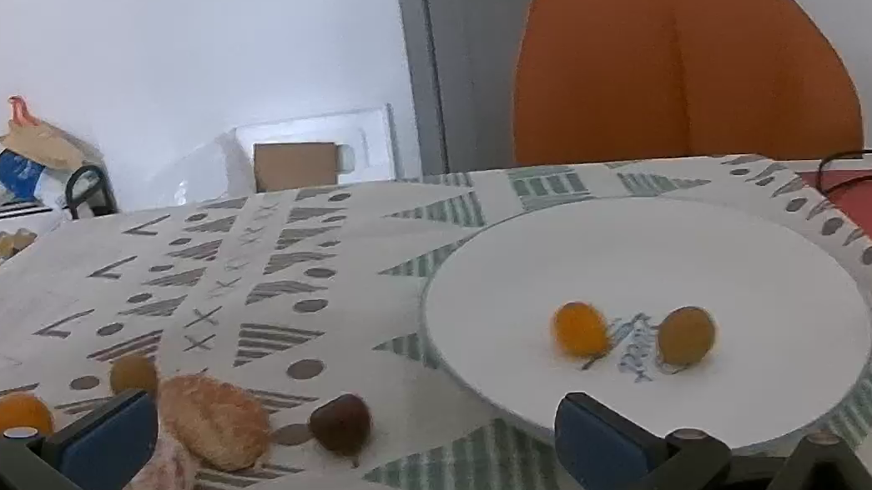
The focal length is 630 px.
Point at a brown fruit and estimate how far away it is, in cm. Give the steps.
Location: (340, 423)
Edges: (324, 449), (362, 398)
Size in pixels = √((362 − 324)² + (449 − 398)²) = 64 px
Real size ≈ 2.6 cm
Depth = focal length × real size ÷ size in pixels = 630 × 2.6 ÷ 64 = 25.6 cm
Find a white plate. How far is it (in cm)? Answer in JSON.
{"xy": [753, 272], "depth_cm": 26.8}
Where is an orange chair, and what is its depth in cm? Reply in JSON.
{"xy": [682, 72], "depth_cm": 68.9}
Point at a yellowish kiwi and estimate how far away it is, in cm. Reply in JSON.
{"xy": [686, 336], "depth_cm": 23.8}
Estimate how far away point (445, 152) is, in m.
1.718
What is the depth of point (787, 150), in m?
0.630
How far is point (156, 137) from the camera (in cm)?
182.7
